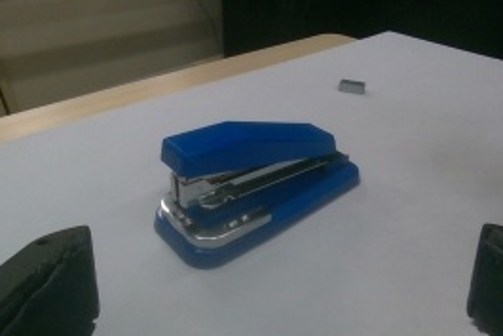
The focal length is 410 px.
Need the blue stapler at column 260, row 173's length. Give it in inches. 4.5 in
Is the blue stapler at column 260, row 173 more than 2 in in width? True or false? True
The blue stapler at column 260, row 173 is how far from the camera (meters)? 0.239 m
